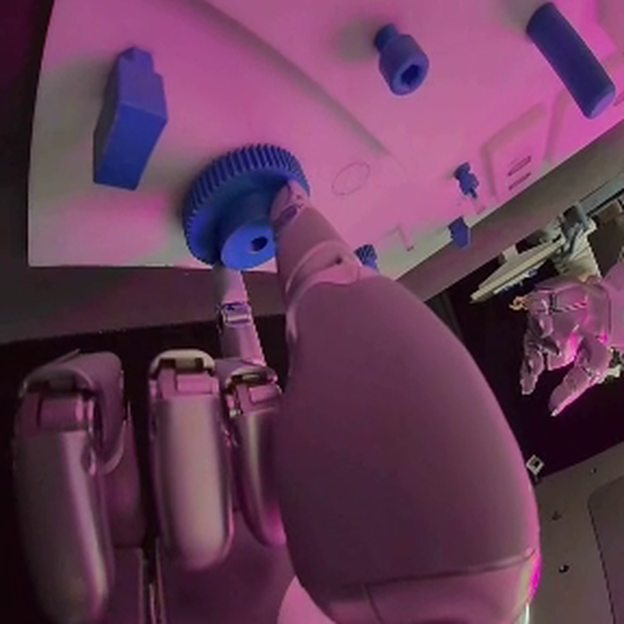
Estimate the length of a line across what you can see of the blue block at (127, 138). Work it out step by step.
True span ≈ 3.0 cm
Edge pixels: (116, 186), (147, 53)
Span in the image = √((147 - 116)² + (186 - 53)²) = 137 px
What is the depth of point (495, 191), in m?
0.238
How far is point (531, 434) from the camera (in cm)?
206.0
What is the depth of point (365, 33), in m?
0.068
